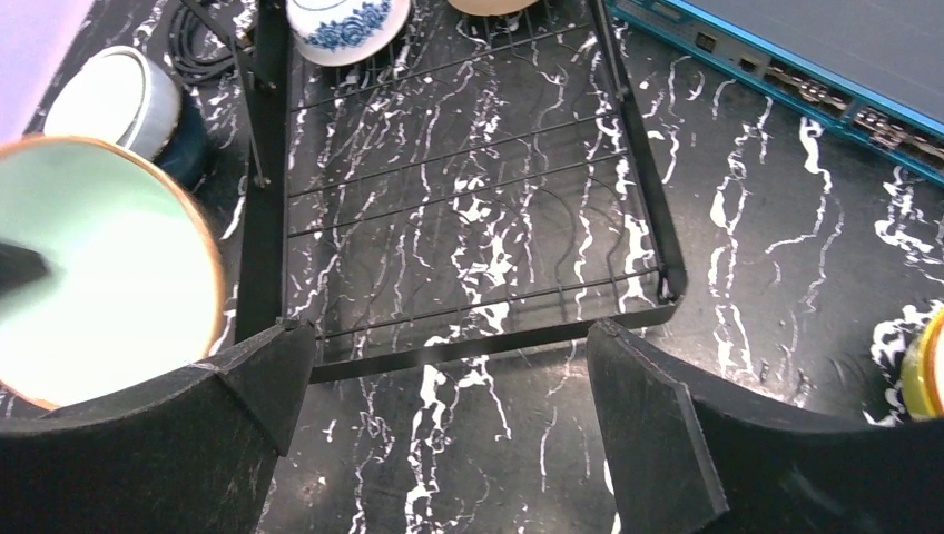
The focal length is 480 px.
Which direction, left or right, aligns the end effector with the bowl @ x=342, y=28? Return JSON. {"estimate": "left"}
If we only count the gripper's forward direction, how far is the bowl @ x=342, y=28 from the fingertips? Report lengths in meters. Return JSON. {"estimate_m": 0.342}
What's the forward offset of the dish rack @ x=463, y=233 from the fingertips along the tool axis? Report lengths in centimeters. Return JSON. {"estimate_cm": 18.7}
